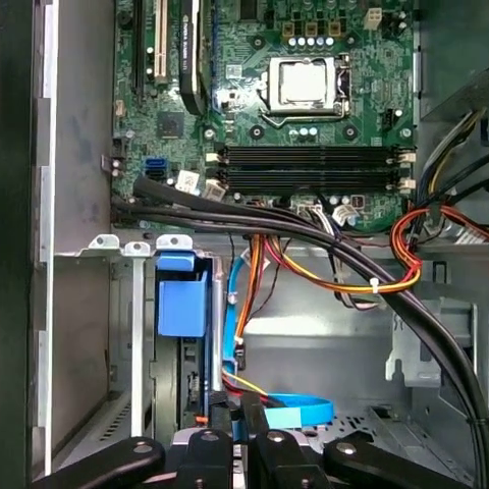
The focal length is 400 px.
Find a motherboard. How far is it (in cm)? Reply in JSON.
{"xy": [275, 102], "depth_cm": 32.2}
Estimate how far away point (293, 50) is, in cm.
32.5
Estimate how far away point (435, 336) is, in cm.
22.3
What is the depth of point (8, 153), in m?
0.180
